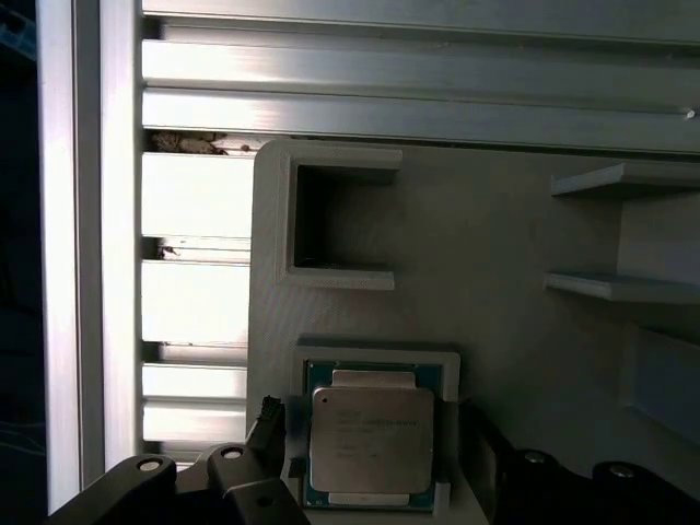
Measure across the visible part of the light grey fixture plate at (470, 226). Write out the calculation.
True size ≈ 13.9 cm
Edges: (250, 300), (623, 324)
Apparent size = √((623 - 250)² + (324 - 300)²) = 374 px
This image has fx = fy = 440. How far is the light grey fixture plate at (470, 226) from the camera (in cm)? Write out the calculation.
Distance = focal length · true size / apparent size = 440 · 13.9 / 374 = 16.4 cm
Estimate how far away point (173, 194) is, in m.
0.160
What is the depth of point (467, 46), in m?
0.158
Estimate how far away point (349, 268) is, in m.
0.132
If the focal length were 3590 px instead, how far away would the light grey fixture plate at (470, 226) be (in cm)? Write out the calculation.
Distance = focal length · true size / apparent size = 3590 · 13.9 / 374 = 133.4 cm
